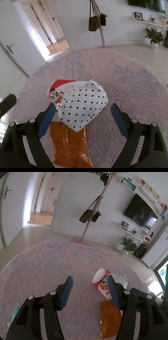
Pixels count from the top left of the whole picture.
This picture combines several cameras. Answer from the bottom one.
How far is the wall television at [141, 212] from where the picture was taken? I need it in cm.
~127 centimeters
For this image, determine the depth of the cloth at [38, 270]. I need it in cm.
~19 centimeters
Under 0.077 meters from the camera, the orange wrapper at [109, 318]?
nope
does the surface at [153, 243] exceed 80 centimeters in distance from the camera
yep
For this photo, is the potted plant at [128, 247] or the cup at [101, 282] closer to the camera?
the cup
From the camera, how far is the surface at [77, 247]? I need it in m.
~0.31 meters
